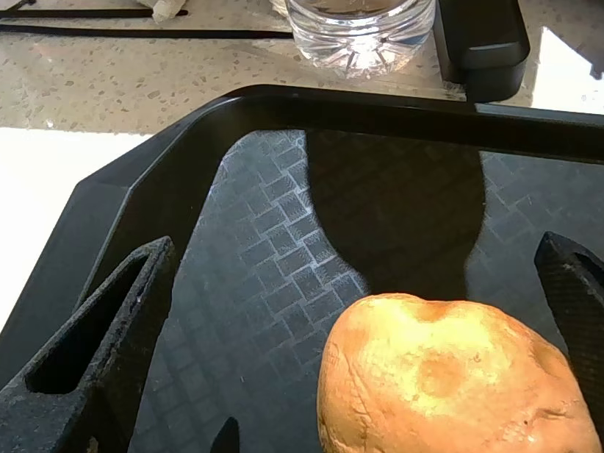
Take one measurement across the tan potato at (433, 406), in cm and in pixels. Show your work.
Real size ≈ 6.3 cm
Opposite edges: (317, 406), (585, 406)
Apparent size = 585 - 317 = 268 px
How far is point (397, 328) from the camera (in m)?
0.118
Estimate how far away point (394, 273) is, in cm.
17.9
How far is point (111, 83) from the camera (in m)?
0.250
